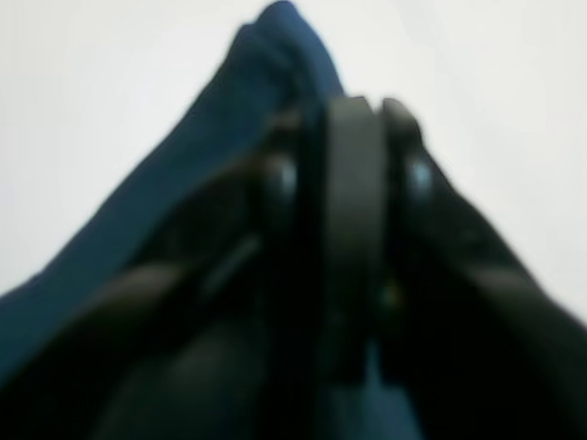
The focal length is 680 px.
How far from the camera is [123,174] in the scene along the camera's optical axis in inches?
9.36

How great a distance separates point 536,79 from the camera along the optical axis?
0.939 ft

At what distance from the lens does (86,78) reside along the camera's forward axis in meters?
0.25

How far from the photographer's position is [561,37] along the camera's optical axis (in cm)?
29.7

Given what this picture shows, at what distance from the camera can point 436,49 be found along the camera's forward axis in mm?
280

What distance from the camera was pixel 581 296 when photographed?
0.26 metres

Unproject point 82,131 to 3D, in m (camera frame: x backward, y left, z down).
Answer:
(-0.239, 0.073, -0.031)

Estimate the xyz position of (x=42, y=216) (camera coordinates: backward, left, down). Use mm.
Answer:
(-228, 82, -1)

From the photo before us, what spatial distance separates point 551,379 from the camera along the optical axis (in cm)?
6.3

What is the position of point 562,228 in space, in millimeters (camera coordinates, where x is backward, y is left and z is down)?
(-267, -107, 3)

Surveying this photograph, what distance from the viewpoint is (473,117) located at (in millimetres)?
274

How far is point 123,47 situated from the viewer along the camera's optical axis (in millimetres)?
252
